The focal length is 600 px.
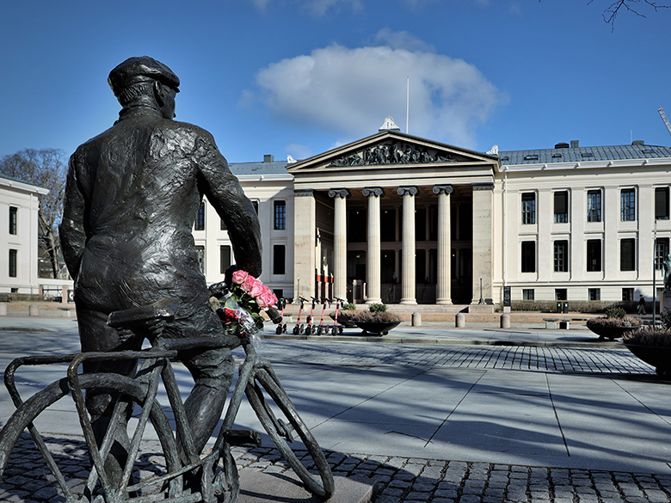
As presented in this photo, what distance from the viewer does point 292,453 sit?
137 inches

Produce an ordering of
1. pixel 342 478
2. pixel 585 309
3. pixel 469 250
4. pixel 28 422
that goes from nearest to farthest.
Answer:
pixel 28 422
pixel 342 478
pixel 585 309
pixel 469 250

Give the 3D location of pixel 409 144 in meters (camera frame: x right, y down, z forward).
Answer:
(6.19, -8.89, 49.30)

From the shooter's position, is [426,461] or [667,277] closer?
[426,461]

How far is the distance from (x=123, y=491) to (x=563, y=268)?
5242cm

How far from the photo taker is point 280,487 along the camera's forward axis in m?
4.02

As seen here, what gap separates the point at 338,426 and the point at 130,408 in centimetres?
367

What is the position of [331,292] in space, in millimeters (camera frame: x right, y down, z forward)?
(-232, 3837, 55981)

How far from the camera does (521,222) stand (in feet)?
171

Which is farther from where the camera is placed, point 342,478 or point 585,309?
point 585,309

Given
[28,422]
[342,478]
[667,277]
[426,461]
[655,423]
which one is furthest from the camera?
[667,277]

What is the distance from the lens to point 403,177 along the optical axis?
49.3 meters

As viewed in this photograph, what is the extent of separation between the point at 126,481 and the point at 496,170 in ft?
164

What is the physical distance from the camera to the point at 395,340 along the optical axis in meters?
20.4

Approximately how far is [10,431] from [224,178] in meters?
1.59

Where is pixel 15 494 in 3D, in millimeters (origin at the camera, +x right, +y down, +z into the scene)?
(-2120, 1634, 4307)

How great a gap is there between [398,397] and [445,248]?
1587 inches

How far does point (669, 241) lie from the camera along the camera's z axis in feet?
157

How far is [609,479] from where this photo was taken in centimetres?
427

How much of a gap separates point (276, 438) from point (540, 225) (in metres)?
51.4

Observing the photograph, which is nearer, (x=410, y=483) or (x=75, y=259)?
(x=75, y=259)

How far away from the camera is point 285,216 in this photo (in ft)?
194

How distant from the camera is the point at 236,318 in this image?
3.37 m
